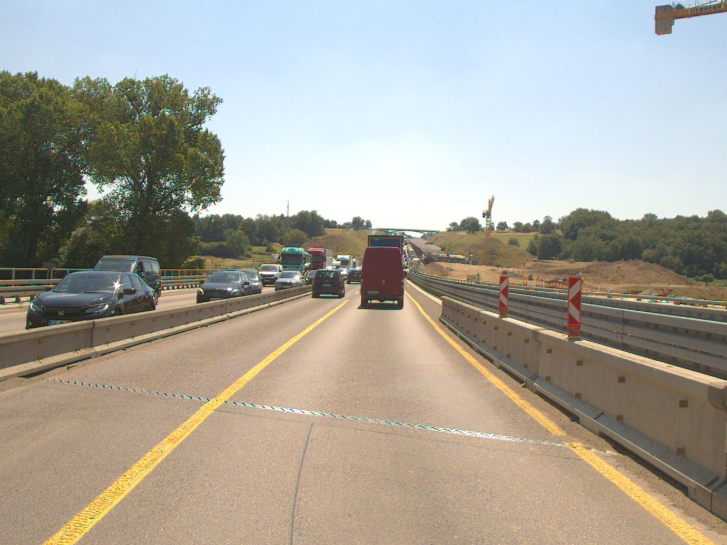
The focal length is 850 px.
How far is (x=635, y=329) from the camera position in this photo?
11.2m

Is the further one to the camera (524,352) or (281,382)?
(524,352)

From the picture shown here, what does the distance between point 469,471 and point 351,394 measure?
13.9 feet

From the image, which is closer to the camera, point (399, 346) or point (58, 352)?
point (58, 352)

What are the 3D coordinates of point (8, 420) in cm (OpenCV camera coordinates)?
(-345, 138, 820)

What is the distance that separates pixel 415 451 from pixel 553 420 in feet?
8.10

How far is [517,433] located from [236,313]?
20131 mm

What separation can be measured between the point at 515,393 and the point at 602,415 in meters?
2.79

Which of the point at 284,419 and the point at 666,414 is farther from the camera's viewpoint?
the point at 284,419

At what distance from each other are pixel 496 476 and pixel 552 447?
4.85ft

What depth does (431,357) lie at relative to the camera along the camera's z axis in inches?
627

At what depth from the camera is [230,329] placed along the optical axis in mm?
22010

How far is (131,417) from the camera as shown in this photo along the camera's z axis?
8522 mm

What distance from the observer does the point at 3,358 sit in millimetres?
10772

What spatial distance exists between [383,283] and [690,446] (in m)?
31.0

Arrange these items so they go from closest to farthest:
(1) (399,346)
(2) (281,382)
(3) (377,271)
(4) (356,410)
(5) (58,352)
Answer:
1. (4) (356,410)
2. (2) (281,382)
3. (5) (58,352)
4. (1) (399,346)
5. (3) (377,271)

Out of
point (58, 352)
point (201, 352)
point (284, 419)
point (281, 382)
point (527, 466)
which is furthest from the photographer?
point (201, 352)

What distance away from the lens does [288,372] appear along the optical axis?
42.5 ft

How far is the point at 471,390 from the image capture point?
1141cm

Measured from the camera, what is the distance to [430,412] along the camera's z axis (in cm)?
962

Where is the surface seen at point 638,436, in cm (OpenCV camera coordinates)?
(238, 136, 742)

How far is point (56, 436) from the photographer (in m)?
7.67

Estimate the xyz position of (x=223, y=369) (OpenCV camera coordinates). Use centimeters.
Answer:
(-217, 143, 1307)
